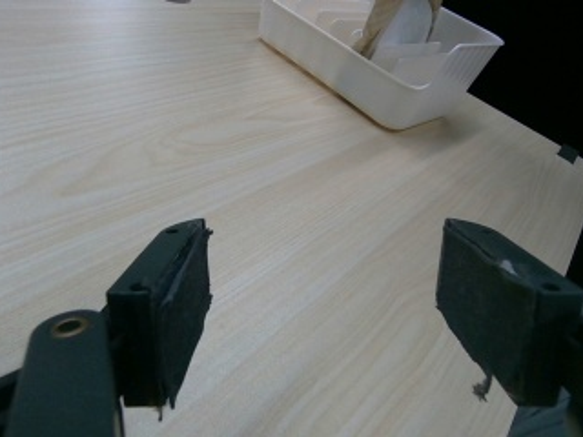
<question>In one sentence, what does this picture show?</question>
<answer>It shows a robot gripper's two black fingers over a light wood-grained surface, with a white plastic container near the far edge.</answer>
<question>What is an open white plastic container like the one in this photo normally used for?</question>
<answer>It is normally used for holding and organizing items.</answer>
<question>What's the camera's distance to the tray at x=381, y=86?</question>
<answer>35.6 centimeters</answer>
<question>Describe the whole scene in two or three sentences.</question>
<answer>A pale, wood-grained surface fills most of the view, with two dark gripper fingers reaching in from the lower left and lower right. Near the top right sits a white plastic container with something brown and white in it. The area beyond the surface's edge at the upper right is very dark.</answer>
